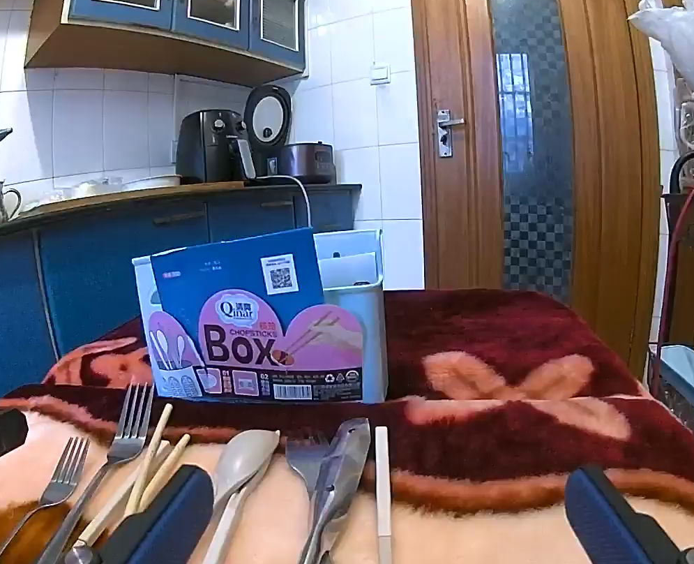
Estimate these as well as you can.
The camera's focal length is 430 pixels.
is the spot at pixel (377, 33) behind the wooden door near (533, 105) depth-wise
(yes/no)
yes
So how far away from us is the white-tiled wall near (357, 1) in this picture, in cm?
153.6 centimetres
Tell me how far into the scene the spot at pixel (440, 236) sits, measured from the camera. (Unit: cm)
154.7 centimetres
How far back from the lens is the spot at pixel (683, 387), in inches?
14.1 inches
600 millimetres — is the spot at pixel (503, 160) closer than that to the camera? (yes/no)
no
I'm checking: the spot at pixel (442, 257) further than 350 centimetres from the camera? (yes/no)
no
